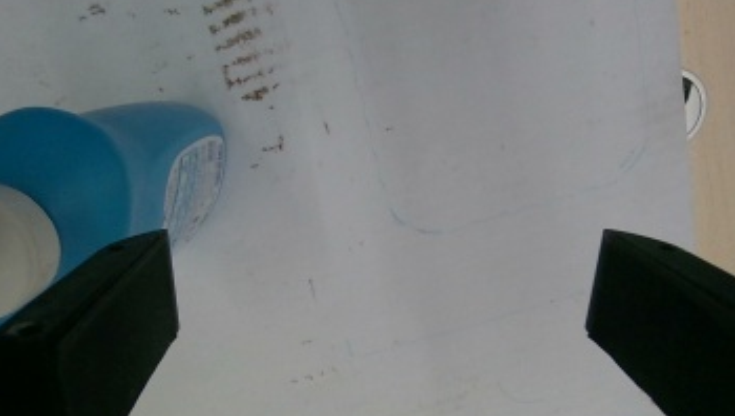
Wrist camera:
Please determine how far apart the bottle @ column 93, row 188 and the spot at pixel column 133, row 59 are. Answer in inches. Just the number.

6.8

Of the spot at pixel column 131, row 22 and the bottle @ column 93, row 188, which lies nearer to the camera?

bottle @ column 93, row 188

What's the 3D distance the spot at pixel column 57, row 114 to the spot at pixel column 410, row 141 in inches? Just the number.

8.1

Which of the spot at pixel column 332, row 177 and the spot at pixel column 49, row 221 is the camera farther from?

spot at pixel column 332, row 177

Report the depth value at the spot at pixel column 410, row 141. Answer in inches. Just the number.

11.6

